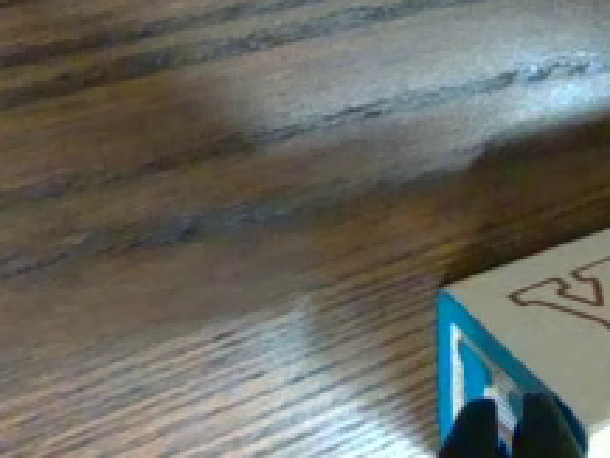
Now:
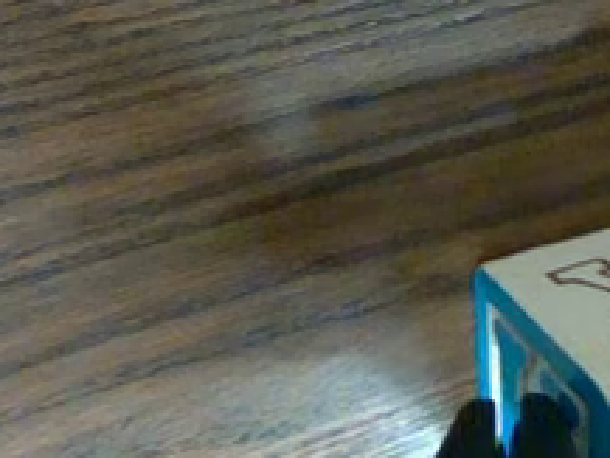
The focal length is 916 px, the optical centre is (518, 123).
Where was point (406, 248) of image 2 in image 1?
[68, 194]
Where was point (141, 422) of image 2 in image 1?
out of view
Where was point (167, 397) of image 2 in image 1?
out of view
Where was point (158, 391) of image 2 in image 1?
out of view
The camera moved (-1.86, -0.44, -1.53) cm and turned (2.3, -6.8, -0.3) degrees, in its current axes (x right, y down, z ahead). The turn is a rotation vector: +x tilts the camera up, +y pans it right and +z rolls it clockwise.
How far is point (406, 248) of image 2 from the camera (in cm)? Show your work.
In image 1: (68, 194)
Lens distortion: small
With the camera's turn undone = (68, 194) rotated by (-2.3, 6.8, 0.3) degrees = (194, 225)
Disparity in x = 194 - 406 = -212 px
Pixels from centre = 194 - 518 = -324 px
Depth = (focal length * move right - pixels from centre * move ahead) / disparity = (916 * (-1.86) - (-324) * (-1.53)) / (-212) = (-1703.76 - 495.72) / (-212) = -2199.48 / (-212) = 10.4 cm
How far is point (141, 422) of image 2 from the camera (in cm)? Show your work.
In image 1: out of view, so can't triangulate
Estimated depth: about 9.5 cm
